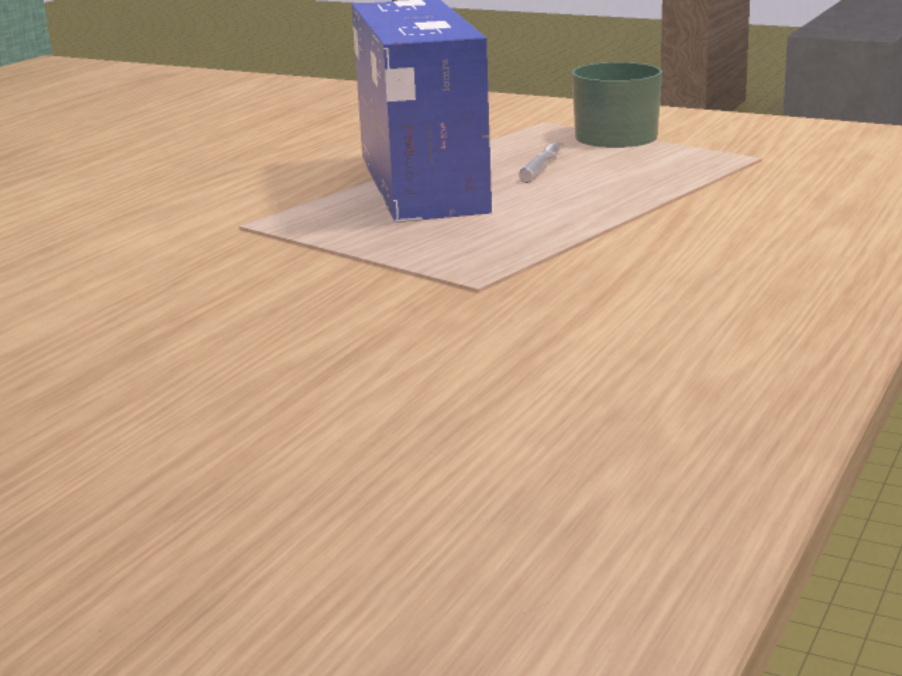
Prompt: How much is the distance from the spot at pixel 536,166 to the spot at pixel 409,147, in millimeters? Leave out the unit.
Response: 145

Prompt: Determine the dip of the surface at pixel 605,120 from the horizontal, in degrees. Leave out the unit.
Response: 87

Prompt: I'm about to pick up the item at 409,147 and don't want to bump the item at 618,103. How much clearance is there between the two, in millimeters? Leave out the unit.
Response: 115

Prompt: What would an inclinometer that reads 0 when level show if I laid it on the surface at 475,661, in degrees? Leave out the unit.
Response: 0

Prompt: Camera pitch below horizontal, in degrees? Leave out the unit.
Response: 23

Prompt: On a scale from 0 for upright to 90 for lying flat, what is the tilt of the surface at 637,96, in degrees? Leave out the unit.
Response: 3

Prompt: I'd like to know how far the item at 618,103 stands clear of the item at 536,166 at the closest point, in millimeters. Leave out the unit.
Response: 31

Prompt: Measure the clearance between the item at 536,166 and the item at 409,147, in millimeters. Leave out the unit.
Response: 38

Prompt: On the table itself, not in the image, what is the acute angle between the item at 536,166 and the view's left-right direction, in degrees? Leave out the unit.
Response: 70

